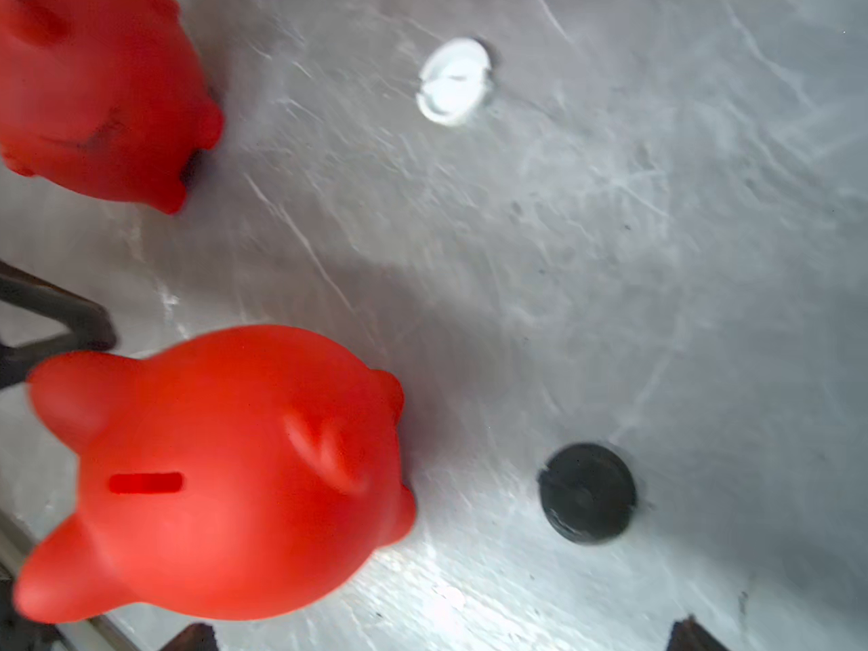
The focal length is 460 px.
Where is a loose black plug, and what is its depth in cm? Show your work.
Location: (587, 492)
Endpoints: (544, 511), (632, 475)
Size in pixels = √((632 − 544)² + (511 − 475)²) = 95 px
True size ≈ 3.4 cm
Depth = focal length × true size ÷ size in pixels = 460 × 3.4 ÷ 95 = 16.5 cm
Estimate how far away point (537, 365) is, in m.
0.187
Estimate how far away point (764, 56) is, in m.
0.160
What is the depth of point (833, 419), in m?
0.143
